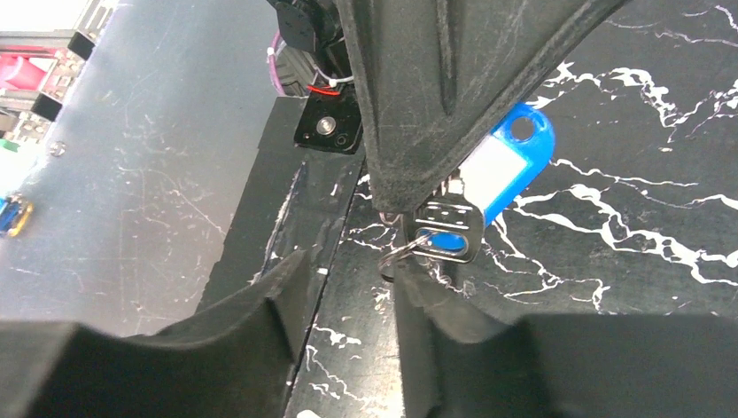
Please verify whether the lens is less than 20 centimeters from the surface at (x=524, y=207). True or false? False.
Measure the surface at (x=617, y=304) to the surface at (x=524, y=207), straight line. ~9.1 centimeters.
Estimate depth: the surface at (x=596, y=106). ~30.7 centimeters.
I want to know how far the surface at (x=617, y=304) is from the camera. ~25.7 centimeters.
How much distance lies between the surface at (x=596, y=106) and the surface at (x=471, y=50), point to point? ~27.2 centimeters.
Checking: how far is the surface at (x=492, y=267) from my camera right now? ~29.1 centimeters.
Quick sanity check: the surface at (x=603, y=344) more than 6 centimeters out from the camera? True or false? False.
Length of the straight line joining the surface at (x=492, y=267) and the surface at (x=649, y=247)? ~10.6 centimeters.
